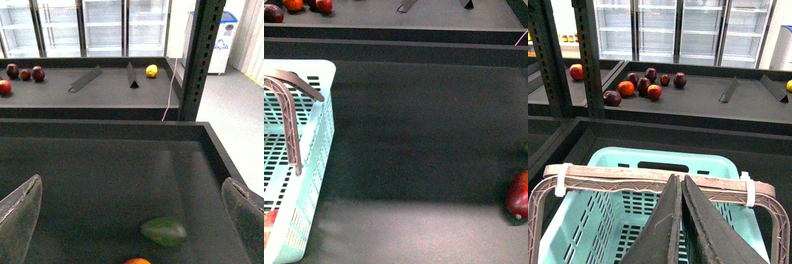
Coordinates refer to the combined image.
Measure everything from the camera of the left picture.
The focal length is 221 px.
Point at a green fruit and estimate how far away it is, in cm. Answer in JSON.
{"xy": [164, 230], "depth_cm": 45.8}
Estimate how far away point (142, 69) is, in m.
1.451
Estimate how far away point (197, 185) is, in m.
0.622
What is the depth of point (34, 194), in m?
0.089
